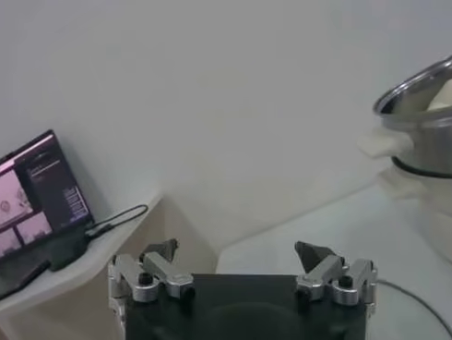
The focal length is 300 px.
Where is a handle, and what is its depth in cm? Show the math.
Pixel: (385, 143)
Endpoints: (358, 145), (409, 138)
Apparent size = √((409 - 358)² + (145 - 138)²) = 51 px
Actual size ≈ 5.9 cm
Depth = focal length · actual size / apparent size = 300 · 5.9 / 51 = 34.7 cm
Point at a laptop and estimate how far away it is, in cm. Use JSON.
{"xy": [22, 200], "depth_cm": 77.8}
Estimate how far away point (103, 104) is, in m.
0.735
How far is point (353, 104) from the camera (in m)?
0.650
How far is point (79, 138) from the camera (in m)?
0.765
